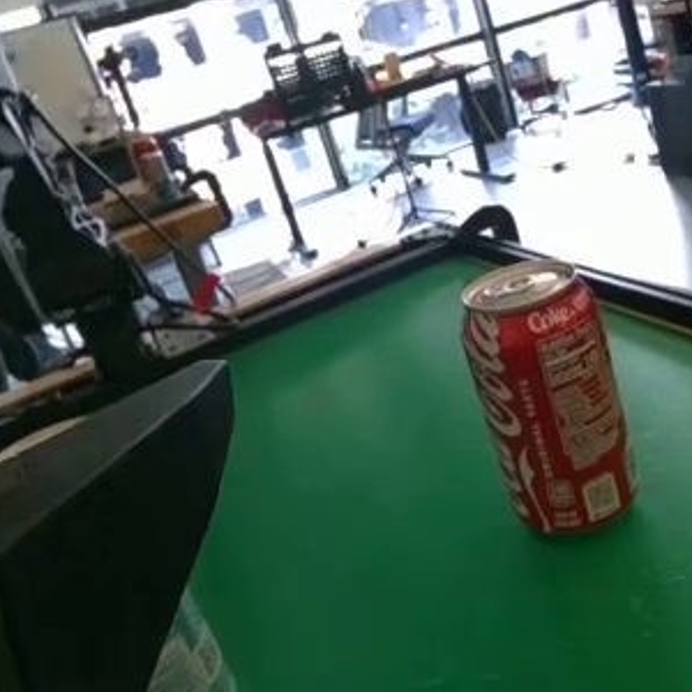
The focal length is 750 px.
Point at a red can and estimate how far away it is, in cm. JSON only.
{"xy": [552, 427], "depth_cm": 32.1}
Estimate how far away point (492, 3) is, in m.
4.617
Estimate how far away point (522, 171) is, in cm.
426.8
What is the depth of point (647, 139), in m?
4.140
